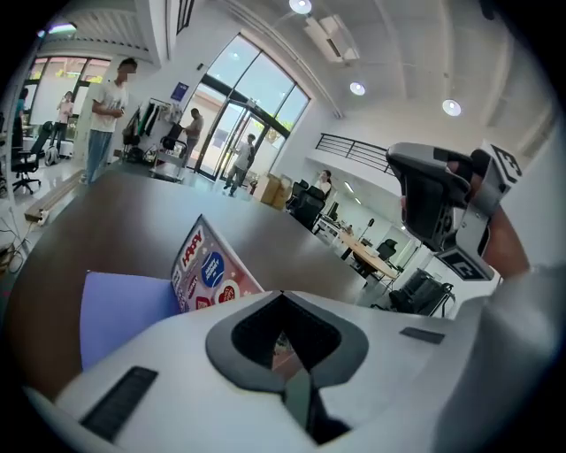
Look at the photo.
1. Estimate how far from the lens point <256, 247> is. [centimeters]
50.6 cm
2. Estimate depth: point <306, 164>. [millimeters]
5879 mm
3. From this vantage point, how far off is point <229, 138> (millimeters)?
3725 mm
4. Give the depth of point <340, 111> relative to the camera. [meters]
4.609 m
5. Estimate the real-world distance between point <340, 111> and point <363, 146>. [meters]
2.223 m
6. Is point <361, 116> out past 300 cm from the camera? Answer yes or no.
Yes
